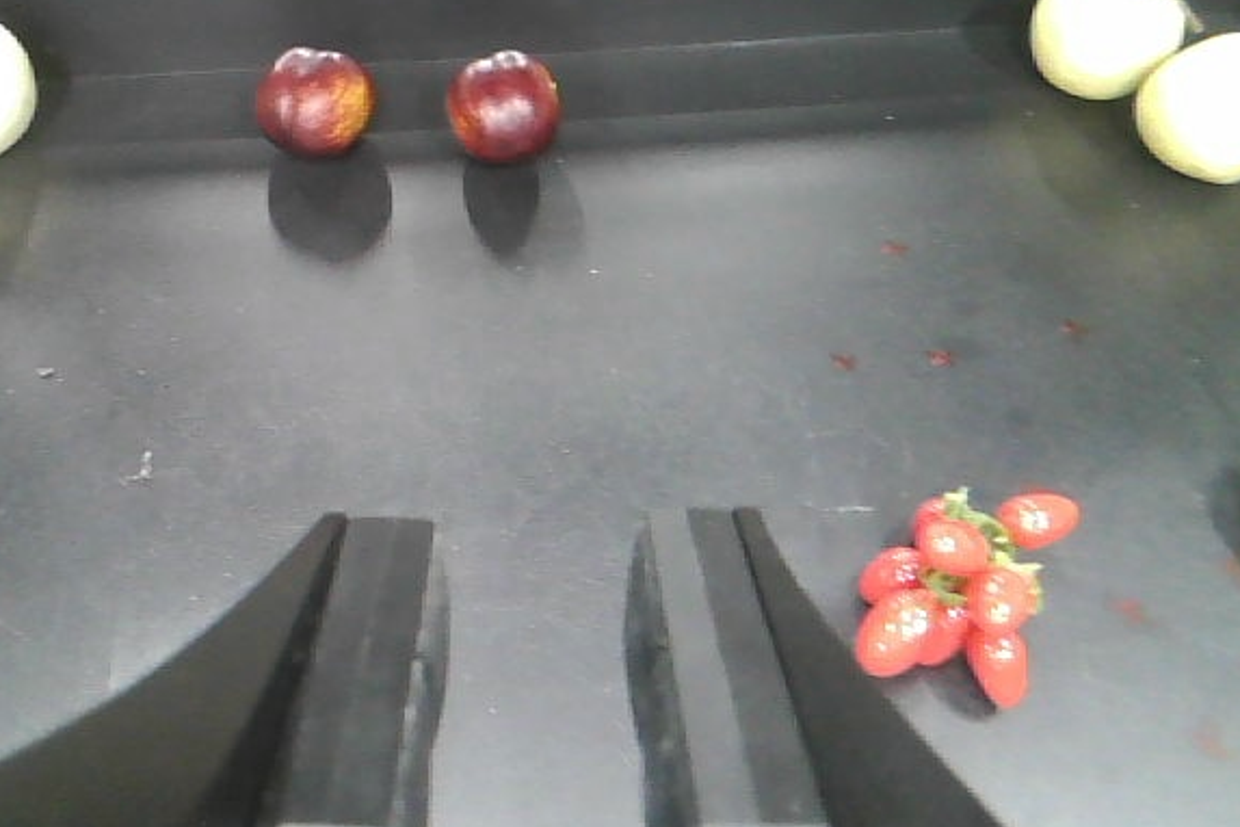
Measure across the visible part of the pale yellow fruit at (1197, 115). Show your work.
Physical span ≈ 7.5 cm
Endpoints: (1197, 44), (1197, 178)
Apparent span = 178 − 44 = 134 px
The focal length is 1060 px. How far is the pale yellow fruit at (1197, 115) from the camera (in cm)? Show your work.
Distance from the camera = focal length × physical span ÷ apparent span = 1060 × 7.5 ÷ 134 = 59.3 cm
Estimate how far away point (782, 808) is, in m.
0.074
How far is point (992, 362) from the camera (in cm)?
52.6
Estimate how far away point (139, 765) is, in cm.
7.0
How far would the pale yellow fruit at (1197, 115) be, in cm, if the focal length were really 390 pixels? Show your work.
Distance from the camera = focal length × physical span ÷ apparent span = 390 × 7.5 ÷ 134 = 21.8 cm
